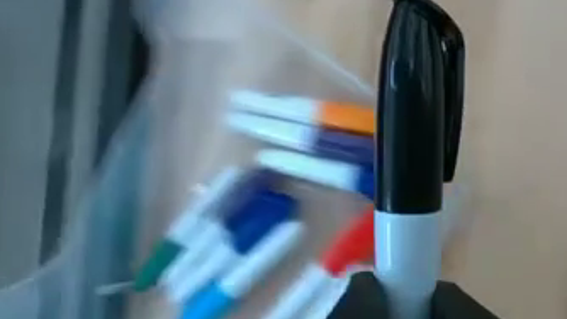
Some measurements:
Tell me how far into the scene the black-capped marker at (411, 204) sits, measured from the camera. 9.1 centimetres
The black-capped marker at (411, 204) is how far from point (467, 85)? 14.6 centimetres
Tell which is farther away: point (353, 128) or point (452, 56). point (353, 128)
Work out how far point (496, 236) is from the camera's viewpoint. 21.1 centimetres
So how far away from us is point (467, 85) in this picture? 22.2 centimetres
How much distance separates the camera from point (428, 85)? 8.9 centimetres
